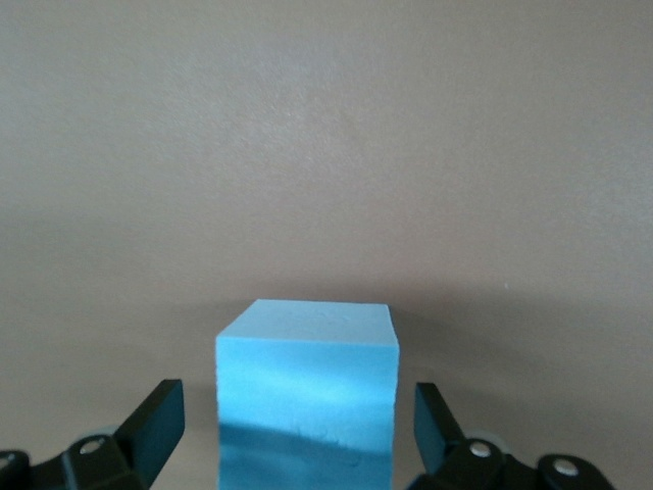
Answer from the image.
How much left-right adjustment before the fingers are lined up with the light sky-blue matte cube at (306, 393)? Use a full sentence.
In the left-right direction, the light sky-blue matte cube at (306, 393) is displaced from the claw by 0.3 cm right.
depth of the light sky-blue matte cube at (306, 393)
Use a full sentence.
From where the picture was taken, the light sky-blue matte cube at (306, 393) is about 12.8 cm away.
